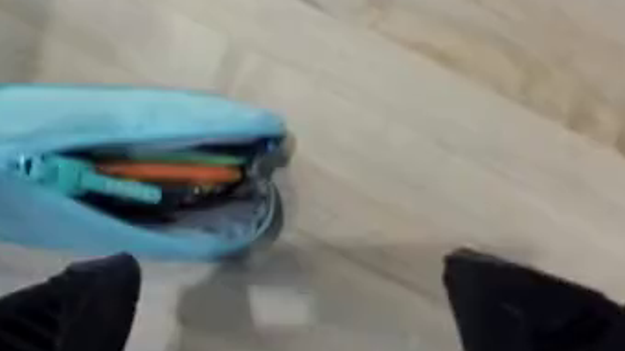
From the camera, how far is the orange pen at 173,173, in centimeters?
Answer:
36.3
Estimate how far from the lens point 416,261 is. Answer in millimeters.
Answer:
412
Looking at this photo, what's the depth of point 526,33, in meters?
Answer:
0.434
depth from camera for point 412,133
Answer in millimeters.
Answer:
421
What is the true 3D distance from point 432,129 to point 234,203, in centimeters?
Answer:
13.5
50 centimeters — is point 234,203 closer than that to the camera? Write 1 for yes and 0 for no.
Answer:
1
